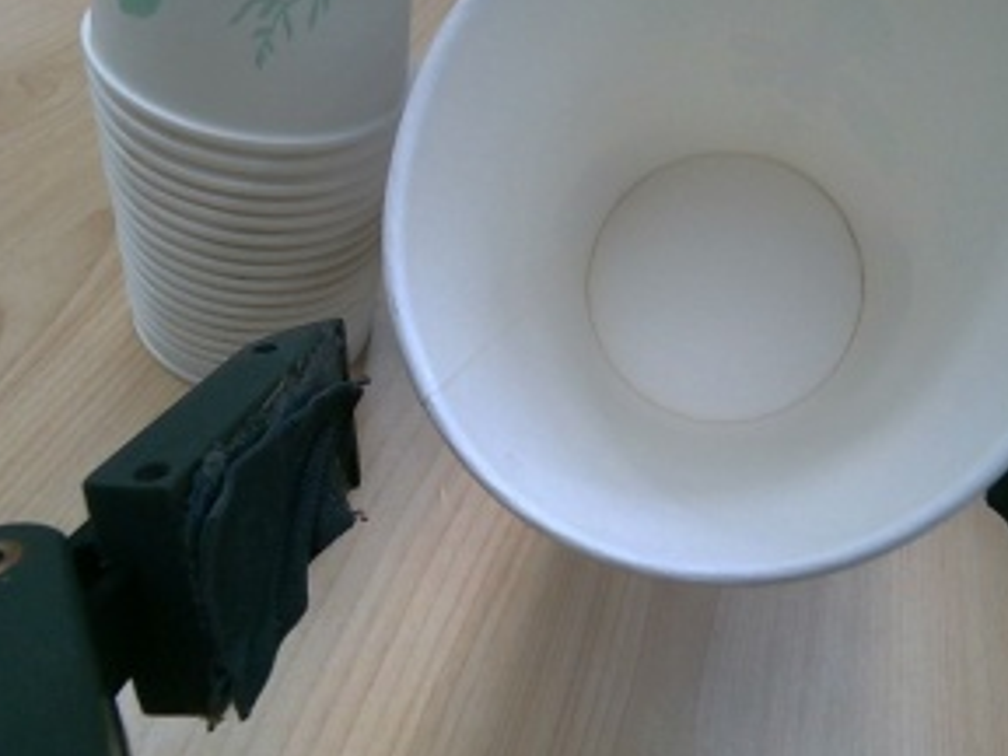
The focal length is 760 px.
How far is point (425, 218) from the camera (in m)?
0.09
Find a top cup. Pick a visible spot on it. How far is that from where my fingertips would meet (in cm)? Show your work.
Where the fingertips would meet: at (662, 363), depth ≈ 11.2 cm
Top cup: at (246, 19), depth ≈ 14.3 cm
Forward = object depth - fingertip depth = 14.3 - 11.2 = 3.1 cm
Right of the fingertips ≈ -7.6 cm
Down from the fingertips ≈ -6.5 cm
Distance = √(forward² + right² + down²) = √(3.1² + (-7.6)² + (-6.5)²) = 10.5 cm
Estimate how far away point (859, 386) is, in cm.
11.5
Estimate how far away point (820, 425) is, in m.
0.11
